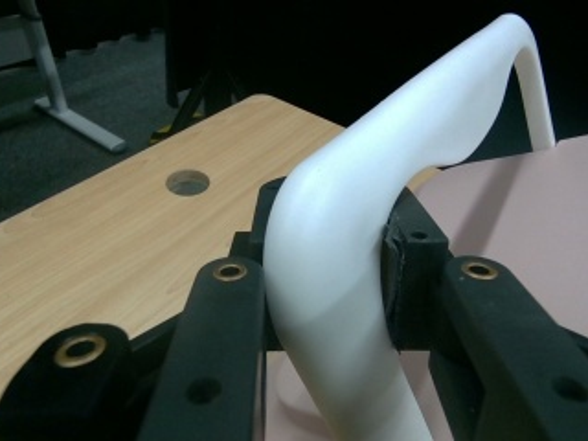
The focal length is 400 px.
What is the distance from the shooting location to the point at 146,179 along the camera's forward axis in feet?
1.523

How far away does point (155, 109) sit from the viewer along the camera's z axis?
182.6cm

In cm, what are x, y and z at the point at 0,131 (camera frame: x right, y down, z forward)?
(-115.4, -35.1, 158.7)

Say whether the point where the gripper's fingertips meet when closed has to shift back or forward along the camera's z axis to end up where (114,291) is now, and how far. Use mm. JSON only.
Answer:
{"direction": "forward", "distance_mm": 242}

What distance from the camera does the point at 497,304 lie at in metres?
0.067

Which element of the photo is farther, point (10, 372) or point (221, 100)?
point (221, 100)

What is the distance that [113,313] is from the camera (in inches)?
13.12

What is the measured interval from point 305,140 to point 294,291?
1.634 feet

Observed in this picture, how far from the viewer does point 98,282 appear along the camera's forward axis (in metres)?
0.355

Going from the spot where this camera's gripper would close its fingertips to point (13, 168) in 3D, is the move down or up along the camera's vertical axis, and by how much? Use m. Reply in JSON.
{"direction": "up", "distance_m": 0.184}

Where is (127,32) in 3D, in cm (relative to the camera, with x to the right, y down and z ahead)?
(-95.4, -108.2, 230.1)

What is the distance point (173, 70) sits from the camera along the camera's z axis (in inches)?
55.02

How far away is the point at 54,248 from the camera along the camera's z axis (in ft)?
1.232

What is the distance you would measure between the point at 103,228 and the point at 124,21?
2.296 m

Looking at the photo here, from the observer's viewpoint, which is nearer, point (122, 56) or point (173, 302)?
point (173, 302)

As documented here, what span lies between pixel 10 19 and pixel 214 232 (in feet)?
5.026

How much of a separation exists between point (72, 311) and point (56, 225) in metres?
0.110

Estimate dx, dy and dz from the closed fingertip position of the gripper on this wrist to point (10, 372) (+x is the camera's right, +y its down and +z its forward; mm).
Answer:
(-212, 114, 183)

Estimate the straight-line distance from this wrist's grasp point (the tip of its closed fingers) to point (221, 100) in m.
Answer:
1.544

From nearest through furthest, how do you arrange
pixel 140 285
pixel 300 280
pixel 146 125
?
pixel 300 280
pixel 140 285
pixel 146 125

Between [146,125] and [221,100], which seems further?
[146,125]

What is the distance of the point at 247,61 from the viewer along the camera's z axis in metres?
1.447

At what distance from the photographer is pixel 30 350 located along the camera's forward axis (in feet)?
0.995

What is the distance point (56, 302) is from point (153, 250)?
0.297ft

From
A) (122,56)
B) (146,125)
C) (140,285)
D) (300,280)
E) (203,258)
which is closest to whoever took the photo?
(300,280)

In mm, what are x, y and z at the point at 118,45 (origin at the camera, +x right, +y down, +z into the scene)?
(-998, -1000, 2284)

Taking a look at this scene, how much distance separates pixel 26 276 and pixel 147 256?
10.0cm
